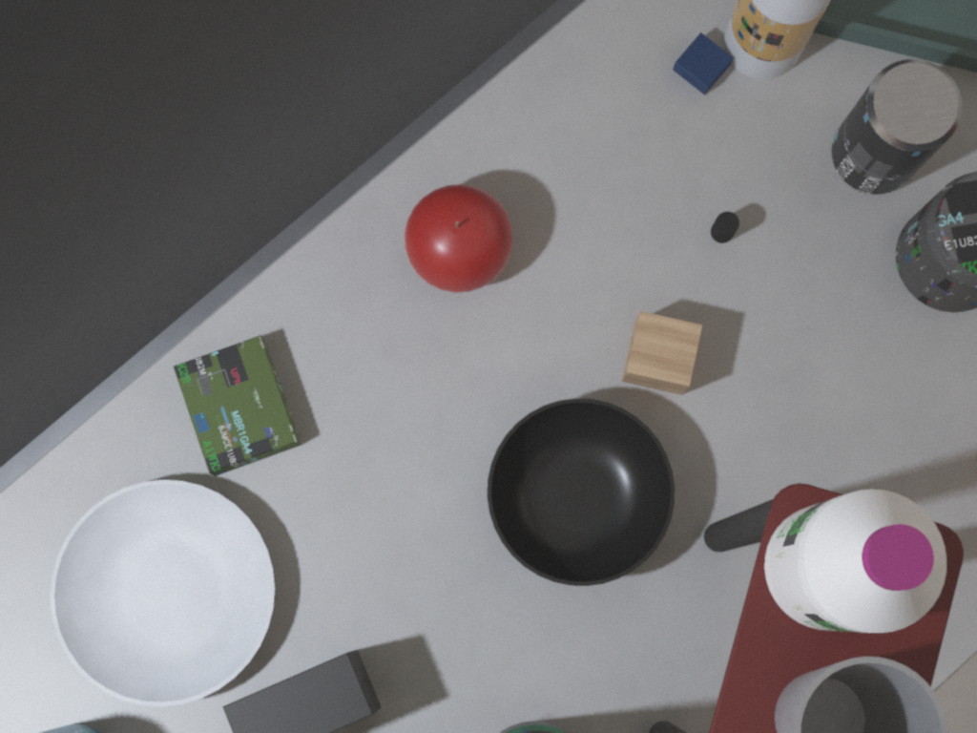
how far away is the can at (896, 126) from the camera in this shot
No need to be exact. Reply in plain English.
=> Measured from the camera, the can at (896, 126) is 1083 mm away.
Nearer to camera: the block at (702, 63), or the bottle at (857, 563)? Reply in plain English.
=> In the comparison between the block at (702, 63) and the bottle at (857, 563), the closer to the camera is the bottle.
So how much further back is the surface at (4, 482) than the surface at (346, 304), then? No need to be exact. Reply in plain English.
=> Depth-wise, the surface at (4, 482) exceeds the surface at (346, 304) by 582 mm.
